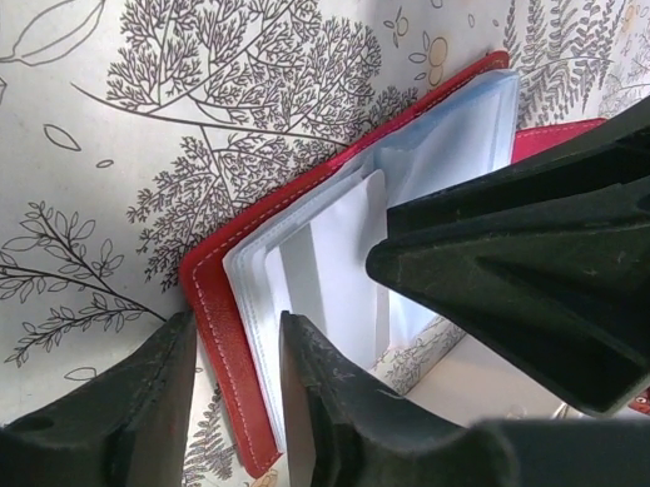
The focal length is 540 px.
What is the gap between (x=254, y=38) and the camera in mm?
131

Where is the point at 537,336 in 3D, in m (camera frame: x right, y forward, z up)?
(0.062, 0.169, -0.028)

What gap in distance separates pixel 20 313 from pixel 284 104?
8.5cm

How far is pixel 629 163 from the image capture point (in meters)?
0.156

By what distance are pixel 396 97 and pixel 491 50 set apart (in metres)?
0.060

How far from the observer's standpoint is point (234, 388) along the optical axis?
167 millimetres

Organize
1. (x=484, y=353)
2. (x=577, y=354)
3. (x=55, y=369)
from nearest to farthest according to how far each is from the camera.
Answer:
(x=55, y=369), (x=577, y=354), (x=484, y=353)

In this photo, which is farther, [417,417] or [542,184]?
[542,184]

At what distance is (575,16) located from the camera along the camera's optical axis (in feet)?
0.872

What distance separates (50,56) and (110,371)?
0.060m

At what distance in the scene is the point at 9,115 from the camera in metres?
0.094

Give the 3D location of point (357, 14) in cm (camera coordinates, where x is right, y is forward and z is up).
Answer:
(0.9, 15.6, 6.4)

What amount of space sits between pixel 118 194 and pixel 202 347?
59mm

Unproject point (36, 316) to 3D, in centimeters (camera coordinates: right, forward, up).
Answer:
(-6.4, 11.1, -1.6)

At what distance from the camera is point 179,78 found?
0.119 metres

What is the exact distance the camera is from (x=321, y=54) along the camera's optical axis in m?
0.150

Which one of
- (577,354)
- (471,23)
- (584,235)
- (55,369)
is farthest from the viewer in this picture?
(471,23)

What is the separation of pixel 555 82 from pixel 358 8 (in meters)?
0.158

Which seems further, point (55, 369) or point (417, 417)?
point (55, 369)

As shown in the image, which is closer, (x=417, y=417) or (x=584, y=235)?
(x=417, y=417)

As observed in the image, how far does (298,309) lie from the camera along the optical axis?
168mm

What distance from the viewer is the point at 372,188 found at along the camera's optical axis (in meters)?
0.177

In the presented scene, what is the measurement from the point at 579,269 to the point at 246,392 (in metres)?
0.103
